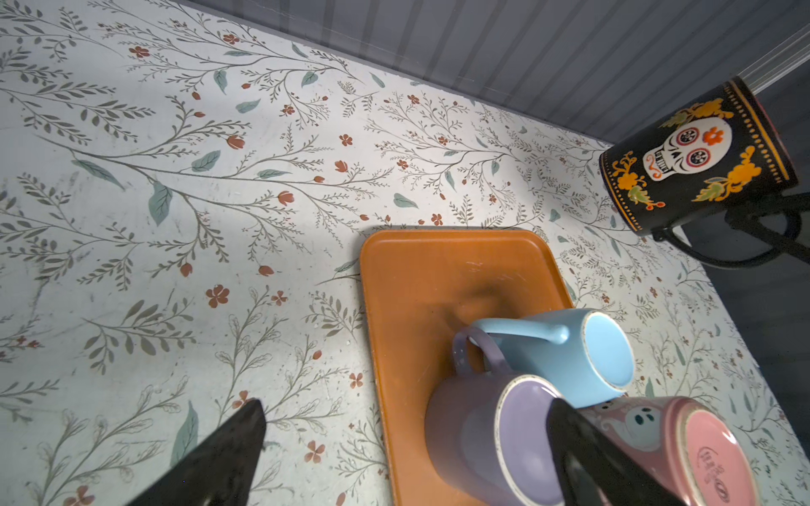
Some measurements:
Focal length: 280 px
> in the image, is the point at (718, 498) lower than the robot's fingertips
Yes
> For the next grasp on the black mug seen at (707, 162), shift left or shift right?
Right
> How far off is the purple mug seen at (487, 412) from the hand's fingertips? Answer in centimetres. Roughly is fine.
12 centimetres
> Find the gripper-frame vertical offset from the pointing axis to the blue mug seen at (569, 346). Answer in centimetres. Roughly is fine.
Down: 7 centimetres
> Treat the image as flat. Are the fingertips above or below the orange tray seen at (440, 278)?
Below
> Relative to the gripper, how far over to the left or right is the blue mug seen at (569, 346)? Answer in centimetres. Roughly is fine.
Right: 13 centimetres
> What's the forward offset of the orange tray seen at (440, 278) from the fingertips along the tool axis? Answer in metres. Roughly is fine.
0.21 metres
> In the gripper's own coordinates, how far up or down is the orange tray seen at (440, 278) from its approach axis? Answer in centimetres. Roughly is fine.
Down: 8 centimetres
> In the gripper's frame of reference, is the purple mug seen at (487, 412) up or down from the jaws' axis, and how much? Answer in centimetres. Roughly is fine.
Down: 9 centimetres
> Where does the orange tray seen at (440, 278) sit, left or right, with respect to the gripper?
Right
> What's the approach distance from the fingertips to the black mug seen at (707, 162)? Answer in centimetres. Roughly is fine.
18 centimetres
